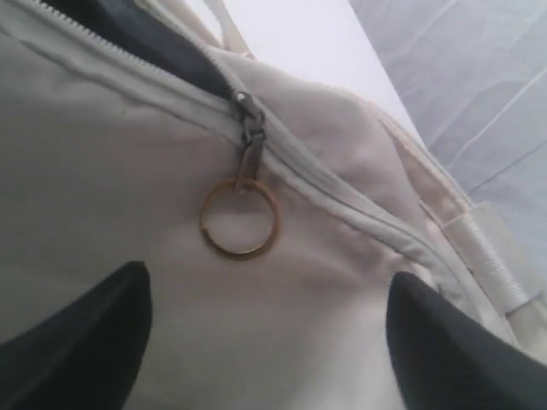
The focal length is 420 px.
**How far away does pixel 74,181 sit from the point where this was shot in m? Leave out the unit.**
0.122

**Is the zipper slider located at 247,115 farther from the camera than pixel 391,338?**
Yes.

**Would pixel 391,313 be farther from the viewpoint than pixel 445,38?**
No.

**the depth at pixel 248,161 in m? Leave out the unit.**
0.144

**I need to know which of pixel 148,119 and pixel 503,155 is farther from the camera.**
pixel 503,155

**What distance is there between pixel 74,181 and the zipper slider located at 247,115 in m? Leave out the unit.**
0.055

